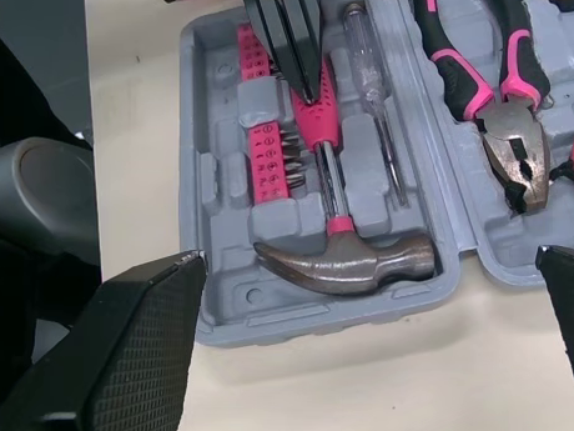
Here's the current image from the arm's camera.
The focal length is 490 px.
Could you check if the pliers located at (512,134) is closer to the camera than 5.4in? Nope.
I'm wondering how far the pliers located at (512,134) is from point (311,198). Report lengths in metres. 0.098m.
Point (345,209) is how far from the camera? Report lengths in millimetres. 232mm.
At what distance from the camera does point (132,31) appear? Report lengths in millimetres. 347mm.
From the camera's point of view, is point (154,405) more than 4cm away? Yep.
